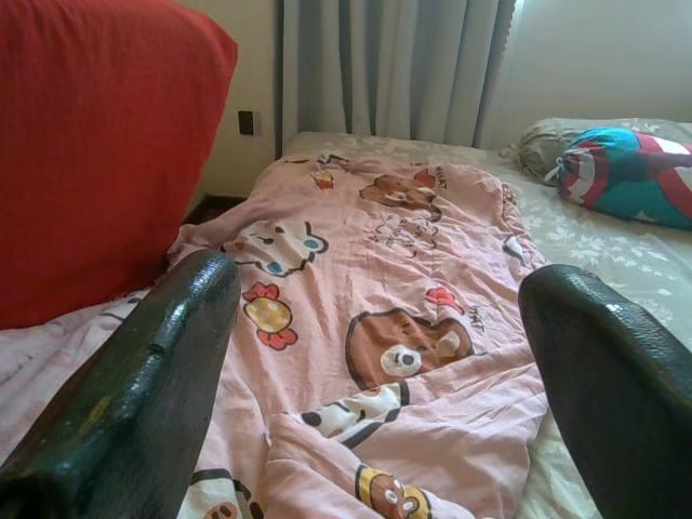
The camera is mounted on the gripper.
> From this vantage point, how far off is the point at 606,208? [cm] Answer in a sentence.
The point at 606,208 has a depth from the camera of 104.5 cm.
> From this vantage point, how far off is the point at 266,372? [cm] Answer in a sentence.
The point at 266,372 has a depth from the camera of 53.1 cm.
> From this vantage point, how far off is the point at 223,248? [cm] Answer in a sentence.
The point at 223,248 has a depth from the camera of 80.2 cm.
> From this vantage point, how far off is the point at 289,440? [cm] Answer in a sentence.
The point at 289,440 has a depth from the camera of 40.8 cm.
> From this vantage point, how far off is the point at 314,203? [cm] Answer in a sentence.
The point at 314,203 has a depth from the camera of 93.3 cm.
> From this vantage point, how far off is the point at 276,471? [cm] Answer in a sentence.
The point at 276,471 has a depth from the camera of 38.8 cm.
